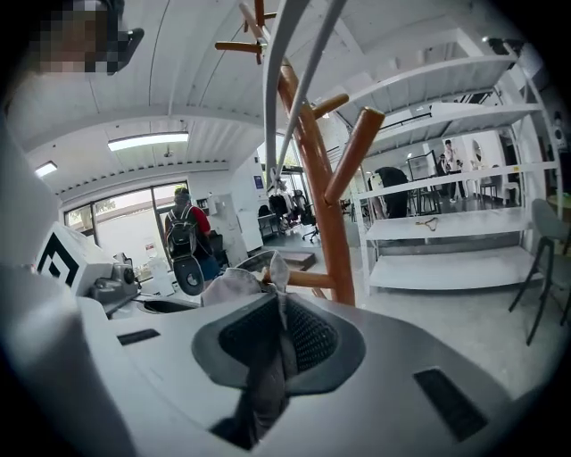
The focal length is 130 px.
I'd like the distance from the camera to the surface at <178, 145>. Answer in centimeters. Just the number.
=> 202.5
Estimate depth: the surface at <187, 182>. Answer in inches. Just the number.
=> 110.7
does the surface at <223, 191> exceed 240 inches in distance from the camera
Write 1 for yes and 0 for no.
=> 0
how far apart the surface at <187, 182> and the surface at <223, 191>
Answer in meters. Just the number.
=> 0.933
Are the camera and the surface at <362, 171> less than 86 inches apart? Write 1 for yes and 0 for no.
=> 1
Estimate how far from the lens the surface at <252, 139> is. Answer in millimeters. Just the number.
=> 2603
